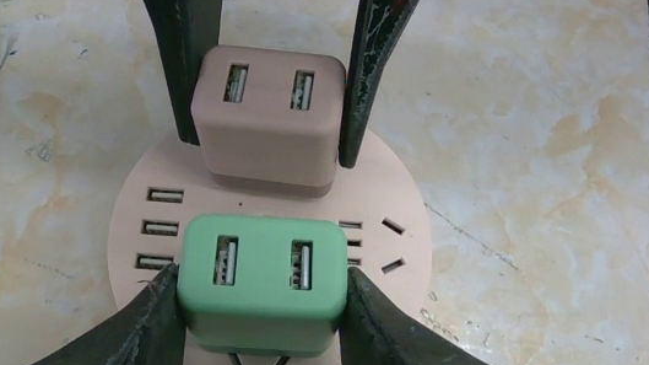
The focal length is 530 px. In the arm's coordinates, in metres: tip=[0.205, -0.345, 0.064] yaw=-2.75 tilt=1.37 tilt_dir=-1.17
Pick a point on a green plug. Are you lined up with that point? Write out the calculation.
Green plug: pixel (260, 290)
Spot straight below the gripper: (263, 280)
Gap right in the picture ≈ 0.000 m
Gap up in the picture ≈ -0.012 m
Picture right, in the arm's axes = (cos(yaw), sin(yaw)) = (cos(-2.75), sin(-2.75)) = (-0.924, -0.382)
Picture up, in the arm's axes = (-sin(yaw), cos(yaw)) = (0.382, -0.924)
Move = gap right × picture right + gap up × picture up = 0.000 × (-0.924, -0.382) + (-0.012) × (0.382, -0.924) = (-0.005, 0.011) m
New position = tip + move = (0.205, -0.345) + (-0.005, 0.011) = (0.200, -0.334) m
Distance to move = √((-0.005)² + 0.011²) = 0.012 m
Lined up (within 0.02 m)? 0.012 < 0.02, so yes
